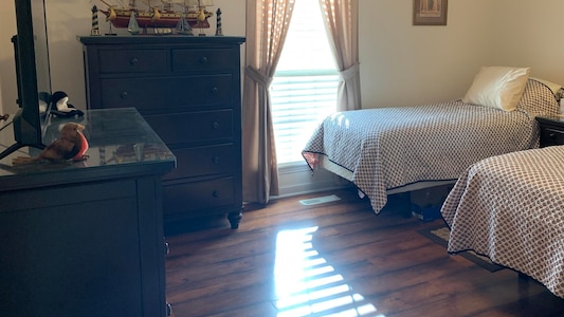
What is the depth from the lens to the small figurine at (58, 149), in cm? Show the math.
Edge pixels: (12, 161), (86, 155)
Physical size across the line of sight ≈ 19.5 cm
Apparent size = √((86 - 12)² + (161 - 155)²) = 74 px
Focal length ≈ 500 px
Distance from the camera = focal length · physical size / apparent size = 500 · 19.5 / 74 = 131.8 cm
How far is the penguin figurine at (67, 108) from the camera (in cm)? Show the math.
Edge pixels: (50, 112), (83, 112)
Physical size across the line of sight ≈ 14.4 cm
Apparent size = 83 - 50 = 33 px
Distance from the camera = focal length · physical size / apparent size = 500 · 14.4 / 33 = 218.2 cm
